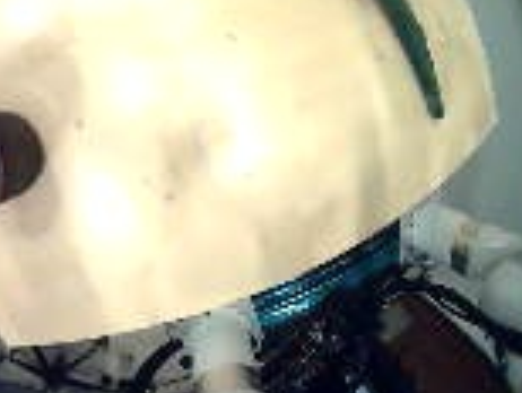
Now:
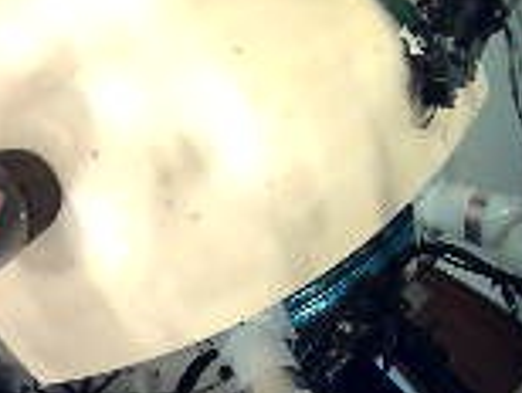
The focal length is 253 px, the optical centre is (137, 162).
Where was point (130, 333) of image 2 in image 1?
[97, 305]
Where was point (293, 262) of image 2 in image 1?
[266, 257]
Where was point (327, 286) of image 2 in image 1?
[300, 290]
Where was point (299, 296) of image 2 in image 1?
[271, 295]
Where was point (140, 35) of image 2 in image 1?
[139, 14]
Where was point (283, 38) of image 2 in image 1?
[282, 33]
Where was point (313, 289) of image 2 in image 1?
[286, 291]
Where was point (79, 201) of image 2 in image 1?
[60, 168]
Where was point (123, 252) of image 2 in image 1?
[98, 223]
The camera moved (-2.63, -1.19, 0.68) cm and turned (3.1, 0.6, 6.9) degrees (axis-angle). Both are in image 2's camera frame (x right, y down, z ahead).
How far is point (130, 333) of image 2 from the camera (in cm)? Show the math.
In image 1: (97, 305)
Lens distortion: too large to triangulate
Depth ≈ 33.3 cm
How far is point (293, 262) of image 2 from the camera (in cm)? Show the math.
In image 1: (266, 257)
Lens distortion: too large to triangulate
Depth ≈ 30.6 cm
